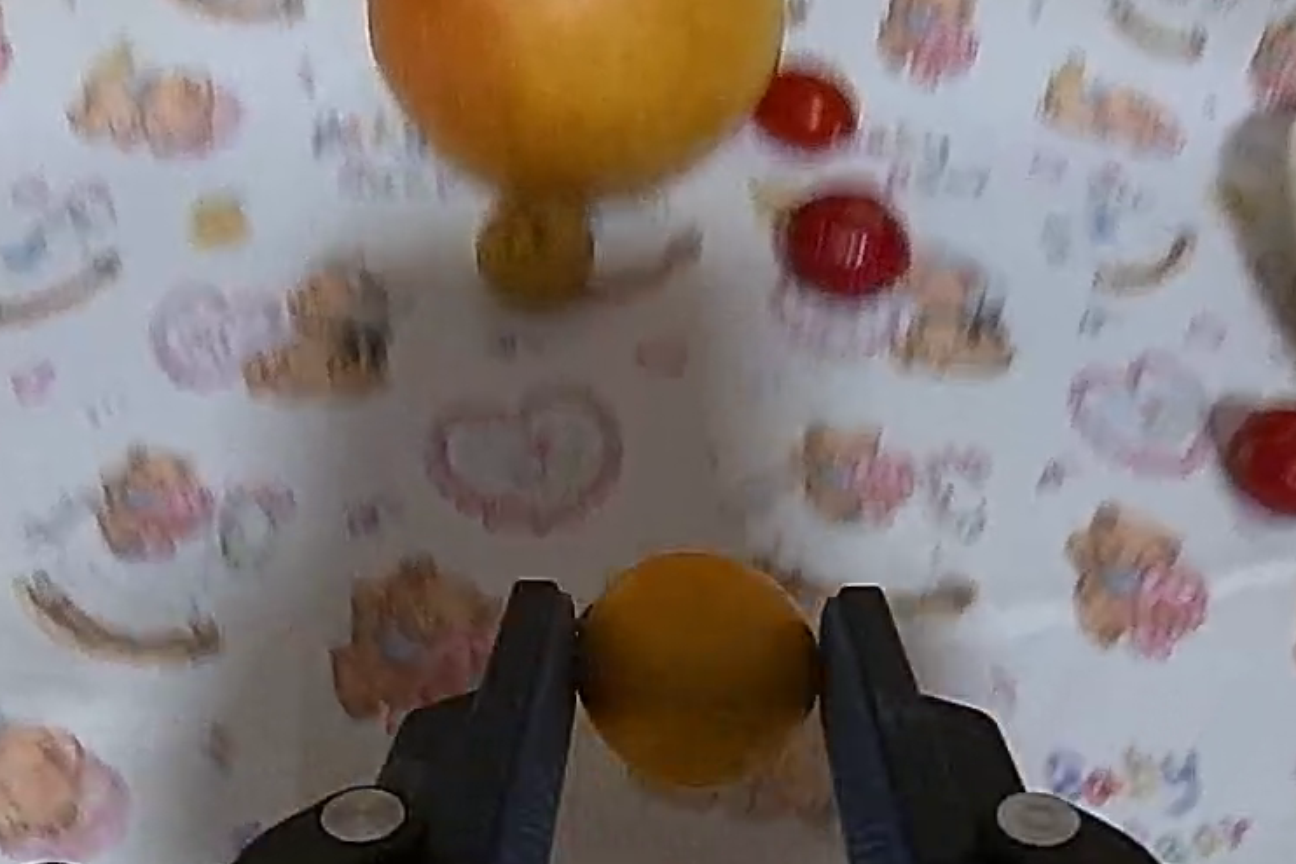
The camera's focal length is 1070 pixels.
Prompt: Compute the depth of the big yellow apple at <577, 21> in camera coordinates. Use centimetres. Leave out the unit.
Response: 18.8

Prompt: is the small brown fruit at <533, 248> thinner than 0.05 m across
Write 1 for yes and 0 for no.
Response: 1

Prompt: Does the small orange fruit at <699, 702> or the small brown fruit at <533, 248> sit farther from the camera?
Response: small brown fruit

